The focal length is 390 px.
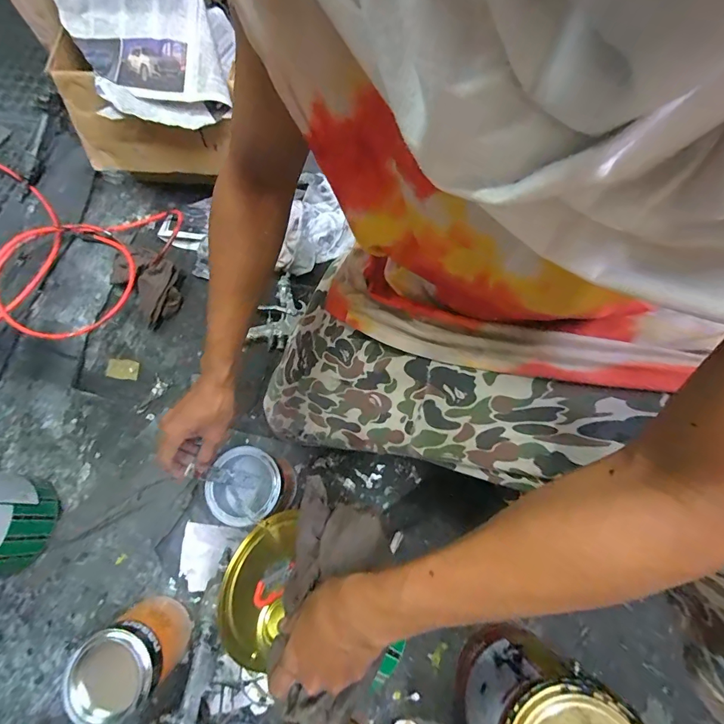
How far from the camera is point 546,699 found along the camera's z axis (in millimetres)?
422

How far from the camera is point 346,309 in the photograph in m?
0.518

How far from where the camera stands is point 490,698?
1.541ft

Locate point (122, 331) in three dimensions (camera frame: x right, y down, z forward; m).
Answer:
(-0.488, -0.061, 0.778)

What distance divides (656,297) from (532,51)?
12.2 cm

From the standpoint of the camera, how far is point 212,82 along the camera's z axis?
0.612 m

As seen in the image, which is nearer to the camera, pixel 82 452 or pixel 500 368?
pixel 500 368

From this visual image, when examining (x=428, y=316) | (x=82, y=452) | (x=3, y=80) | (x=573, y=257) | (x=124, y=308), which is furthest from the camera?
(x=3, y=80)

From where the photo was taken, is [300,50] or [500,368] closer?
[300,50]

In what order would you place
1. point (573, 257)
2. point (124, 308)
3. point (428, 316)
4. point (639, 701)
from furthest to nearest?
point (124, 308), point (639, 701), point (428, 316), point (573, 257)

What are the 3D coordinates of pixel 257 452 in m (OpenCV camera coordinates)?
(-0.159, 0.136, 0.586)

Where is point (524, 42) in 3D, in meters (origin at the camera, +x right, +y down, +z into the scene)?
(0.060, -0.118, 0.144)

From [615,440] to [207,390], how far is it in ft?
1.409

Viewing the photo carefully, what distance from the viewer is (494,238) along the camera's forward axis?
0.960 ft

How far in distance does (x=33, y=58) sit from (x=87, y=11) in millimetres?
743

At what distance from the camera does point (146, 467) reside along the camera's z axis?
69.5 cm

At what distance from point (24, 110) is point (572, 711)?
158.4cm

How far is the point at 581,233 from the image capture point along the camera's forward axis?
211mm

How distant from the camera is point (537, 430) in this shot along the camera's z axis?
0.362 meters

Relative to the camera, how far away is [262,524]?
51.2 centimetres

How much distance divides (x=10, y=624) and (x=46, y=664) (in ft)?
0.303

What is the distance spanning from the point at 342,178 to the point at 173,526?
2.062 ft
